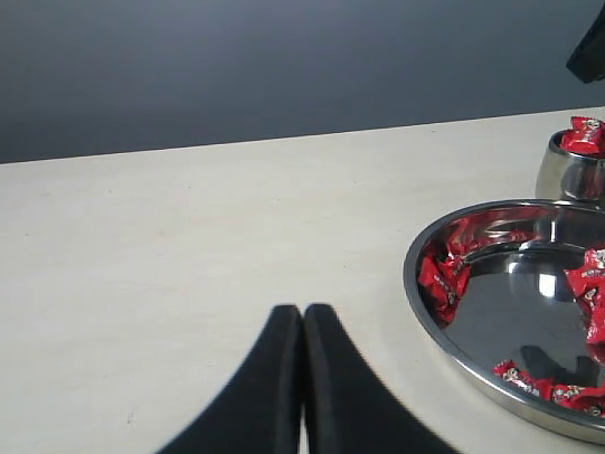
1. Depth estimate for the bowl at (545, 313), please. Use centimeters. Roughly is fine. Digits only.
43
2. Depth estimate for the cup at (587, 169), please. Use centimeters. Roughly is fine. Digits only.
49
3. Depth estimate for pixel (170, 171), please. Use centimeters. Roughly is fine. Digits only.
64
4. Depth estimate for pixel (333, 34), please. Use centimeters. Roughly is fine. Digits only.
88
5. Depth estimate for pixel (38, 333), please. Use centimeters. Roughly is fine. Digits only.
41
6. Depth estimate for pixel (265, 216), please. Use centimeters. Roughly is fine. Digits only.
55
